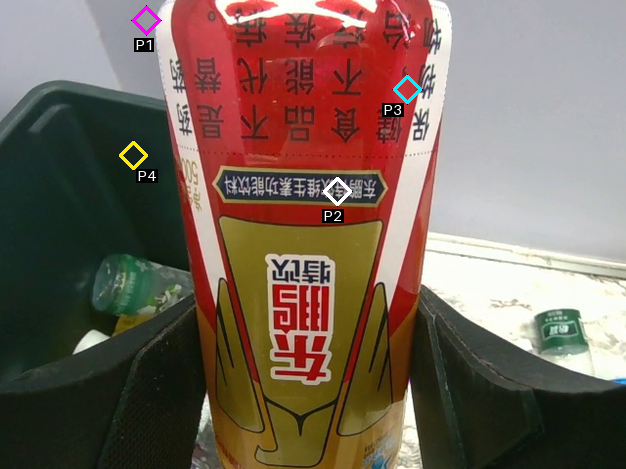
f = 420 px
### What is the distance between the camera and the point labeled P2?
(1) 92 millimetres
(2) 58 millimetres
1

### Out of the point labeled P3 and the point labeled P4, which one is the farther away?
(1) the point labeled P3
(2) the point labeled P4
2

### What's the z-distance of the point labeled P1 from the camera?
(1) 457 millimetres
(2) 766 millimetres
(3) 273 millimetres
1

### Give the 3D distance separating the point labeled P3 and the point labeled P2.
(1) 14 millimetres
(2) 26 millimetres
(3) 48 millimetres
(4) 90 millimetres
2

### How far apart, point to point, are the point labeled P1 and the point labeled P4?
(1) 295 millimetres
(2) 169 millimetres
2

